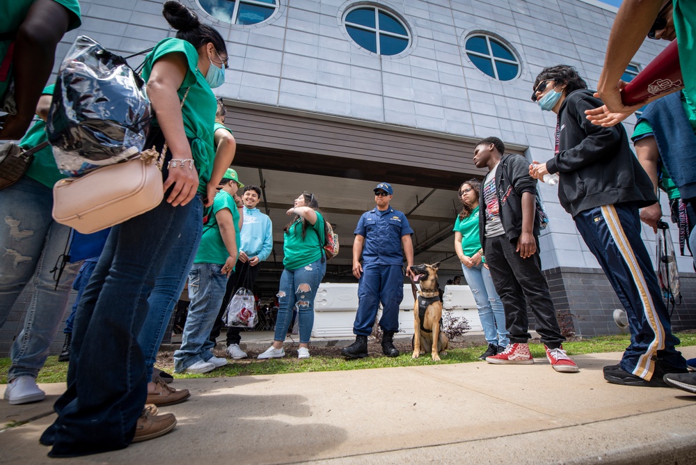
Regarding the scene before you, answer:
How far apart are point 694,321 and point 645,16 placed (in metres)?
8.40

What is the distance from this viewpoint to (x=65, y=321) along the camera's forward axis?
13.3 ft

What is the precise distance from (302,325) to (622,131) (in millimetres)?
3168

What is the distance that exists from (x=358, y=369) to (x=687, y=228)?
2307 millimetres

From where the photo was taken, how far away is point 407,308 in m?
5.92

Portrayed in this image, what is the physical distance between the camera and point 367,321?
3359 mm

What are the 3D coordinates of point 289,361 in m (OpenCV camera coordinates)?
(-0.60, 1.32, 3.22)

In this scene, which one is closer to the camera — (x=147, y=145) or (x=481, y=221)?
(x=147, y=145)

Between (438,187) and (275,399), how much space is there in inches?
236

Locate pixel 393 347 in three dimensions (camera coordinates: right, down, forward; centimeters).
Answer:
(51, 127, 350)

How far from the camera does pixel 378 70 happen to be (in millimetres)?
6371

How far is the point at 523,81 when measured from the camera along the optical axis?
7.29 m

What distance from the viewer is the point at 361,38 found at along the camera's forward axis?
6.67 m

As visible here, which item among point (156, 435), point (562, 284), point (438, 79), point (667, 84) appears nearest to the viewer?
point (156, 435)

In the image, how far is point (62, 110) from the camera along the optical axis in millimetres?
932

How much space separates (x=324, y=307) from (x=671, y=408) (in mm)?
4605

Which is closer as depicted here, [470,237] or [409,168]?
[470,237]

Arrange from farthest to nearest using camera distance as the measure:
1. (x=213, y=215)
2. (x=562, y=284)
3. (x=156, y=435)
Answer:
(x=562, y=284)
(x=213, y=215)
(x=156, y=435)

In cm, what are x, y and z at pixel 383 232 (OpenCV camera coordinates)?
(42, 0, 373)

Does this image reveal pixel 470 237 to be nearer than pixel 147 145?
No

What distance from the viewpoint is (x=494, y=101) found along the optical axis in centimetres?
684

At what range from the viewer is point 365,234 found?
3889 millimetres

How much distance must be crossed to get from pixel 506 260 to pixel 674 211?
3.80 ft
